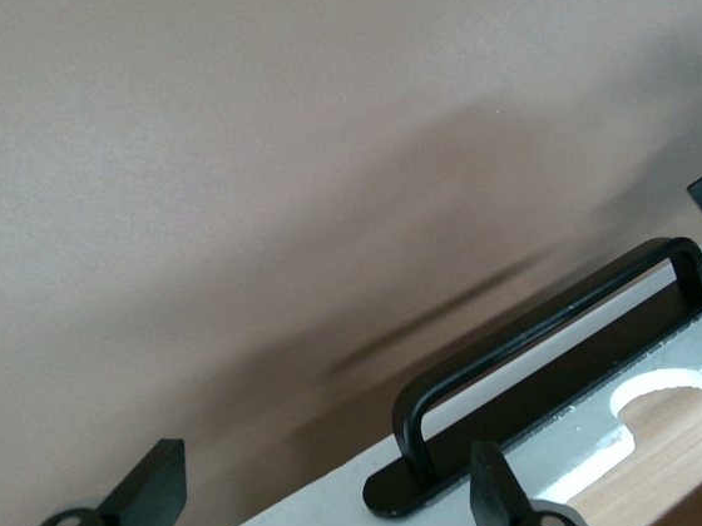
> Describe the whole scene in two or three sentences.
A plain beige-grey surface with soft shadows fills most of the view. At the lower right, a black handle sits on a pale panel beside a patch that looks like light wood. Two dark gripper fingers reach in from the bottom edge.
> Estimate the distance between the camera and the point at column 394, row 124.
That's 32.9cm.
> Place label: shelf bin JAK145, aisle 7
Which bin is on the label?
The label gives bin JAK145.
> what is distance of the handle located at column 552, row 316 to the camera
That's 20.1cm.
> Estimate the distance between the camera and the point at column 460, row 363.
Somewhere near 19.4cm.
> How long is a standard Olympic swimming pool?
50 metres
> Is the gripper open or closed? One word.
Open
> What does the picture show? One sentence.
A black bar handle on a dark backing plate is fixed to a pale surface, with dark gripper fingers at the bottom edge.
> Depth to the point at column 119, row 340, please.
Somewhere near 28.1cm.
